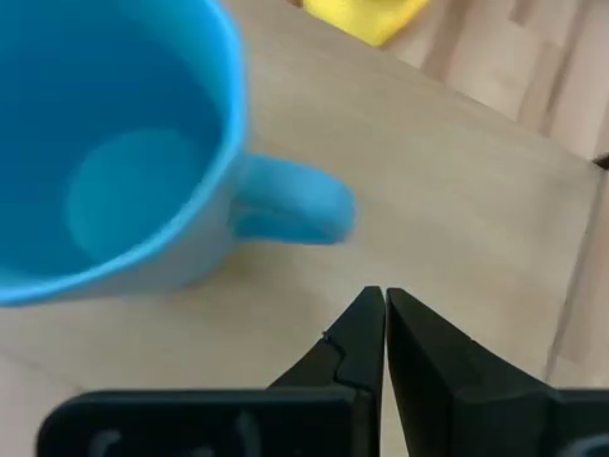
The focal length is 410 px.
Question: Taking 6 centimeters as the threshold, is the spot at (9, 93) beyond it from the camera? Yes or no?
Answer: yes

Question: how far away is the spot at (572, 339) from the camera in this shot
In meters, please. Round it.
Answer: 0.23 meters

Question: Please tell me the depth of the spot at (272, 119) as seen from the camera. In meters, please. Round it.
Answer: 0.20 meters

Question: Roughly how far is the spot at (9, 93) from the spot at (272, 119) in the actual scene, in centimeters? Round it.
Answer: 10 centimeters

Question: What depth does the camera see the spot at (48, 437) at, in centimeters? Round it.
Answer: 4 centimeters

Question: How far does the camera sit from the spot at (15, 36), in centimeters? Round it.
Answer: 13 centimeters

